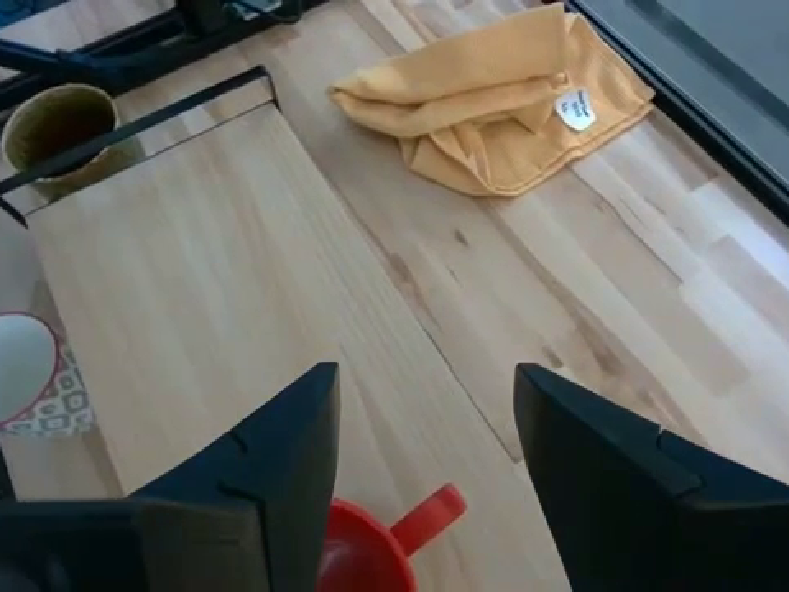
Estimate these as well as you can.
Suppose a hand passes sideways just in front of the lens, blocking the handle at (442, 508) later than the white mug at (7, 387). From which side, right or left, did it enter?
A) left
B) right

A

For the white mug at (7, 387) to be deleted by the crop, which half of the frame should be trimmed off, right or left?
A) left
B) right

A

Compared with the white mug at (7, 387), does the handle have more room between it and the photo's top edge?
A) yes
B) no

A

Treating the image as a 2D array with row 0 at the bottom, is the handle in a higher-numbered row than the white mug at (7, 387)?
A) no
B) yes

A

